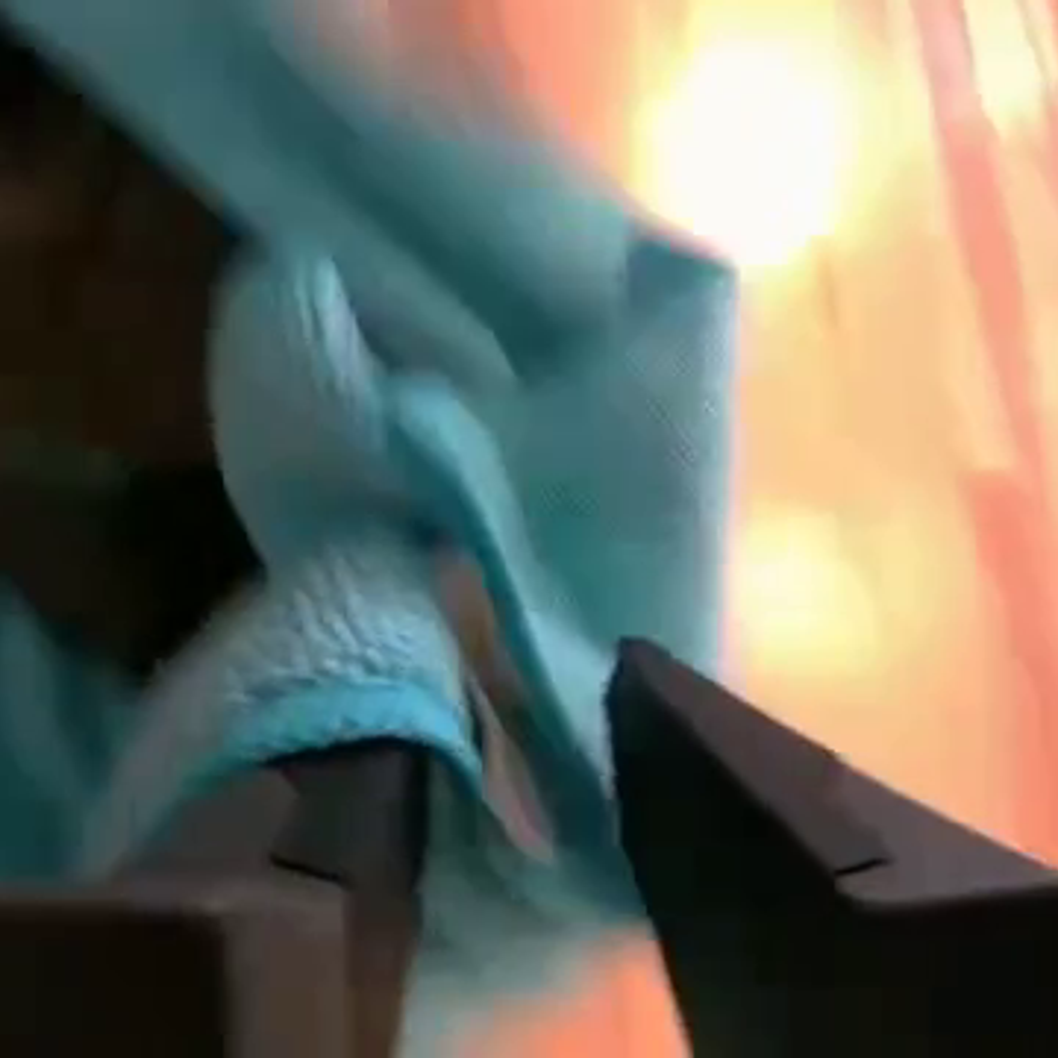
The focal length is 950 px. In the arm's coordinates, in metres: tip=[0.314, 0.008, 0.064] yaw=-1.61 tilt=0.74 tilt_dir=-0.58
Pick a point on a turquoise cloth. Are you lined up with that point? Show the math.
Turquoise cloth: at (474, 339)
Going straight down, the gripper lands at: (537, 689)
Offset right in the image ≈ 0.007 m (measured in the arm's xy plane; from this camera angle, the point appears left of the landing spot)
Offset up in the image ≈ 0.058 m
Image right, in the arm's axes = (cos(yaw), sin(yaw)) = (cos(-1.61), sin(-1.61)) = (-0.039, -0.999)
Image up, in the arm's axes = (-sin(yaw), cos(yaw)) = (0.999, -0.039)
Move = offset right × image right + offset up × image up = 0.007 × (-0.039, -0.999) + 0.058 × (0.999, -0.039) = (0.058, -0.009) m
New position = tip + move = (0.314, 0.008) + (0.058, -0.009) = (0.372, -0.001) m
Length of the move = √(0.058² + (-0.009)²) = 0.059 m
Lined up (within 0.02 m)? 0.059 ≥ 0.02, so no
